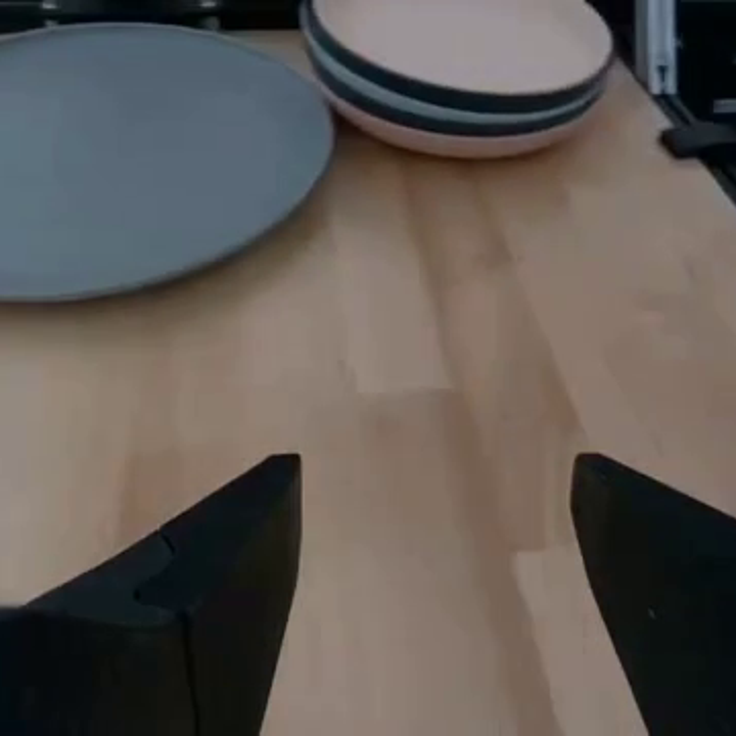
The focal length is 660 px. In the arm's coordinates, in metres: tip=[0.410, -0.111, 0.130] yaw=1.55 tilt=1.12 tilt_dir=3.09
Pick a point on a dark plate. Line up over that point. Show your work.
Dark plate: at (452, 101)
Spot straight below the gripper: (400, 734)
Gap right in the image ≈ 0.028 m
Gap up in the image ≈ 0.305 m
Image right, in the arm's axes = (cos(yaw), sin(yaw)) = (cos(1.55), sin(1.55)) = (0.021, 1.000)
Image up, in the arm's axes = (-sin(yaw), cos(yaw)) = (-1.000, 0.021)
Move = gap right × image right + gap up × image up = 0.028 × (0.021, 1.000) + 0.305 × (-1.000, 0.021) = (-0.304, 0.034) m
Target = tip + move = (0.410, -0.111) + (-0.304, 0.034) = (0.106, -0.077) m
Distance to move = √((-0.304)² + 0.034²) = 0.306 m
Lined up before moving (within 0.02 m)? 0.306 ≥ 0.02, so no
